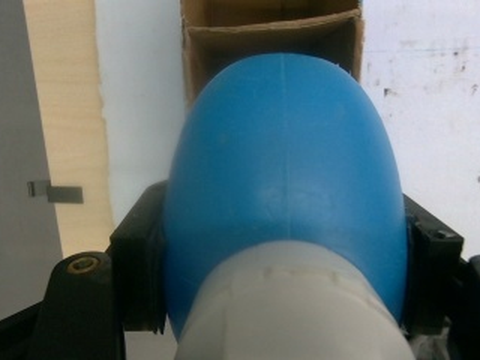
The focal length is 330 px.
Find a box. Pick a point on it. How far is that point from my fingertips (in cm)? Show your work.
Where the fingertips would meet: at (265, 198), depth ≈ 11.2 cm
Box: at (234, 29), depth ≈ 17.4 cm
Forward = object depth - fingertip depth = 17.4 - 11.2 = 6.2 cm
Right of the fingertips ≈ -1.0 cm
Down from the fingertips ≈ -8.8 cm
Straight-line distance = √(forward² + right² + down²) = √(6.2² + (-1.0)² + (-8.8)²) = 10.8 cm
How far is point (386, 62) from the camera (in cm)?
33.0
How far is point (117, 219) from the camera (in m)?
0.379
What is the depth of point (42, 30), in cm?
33.9
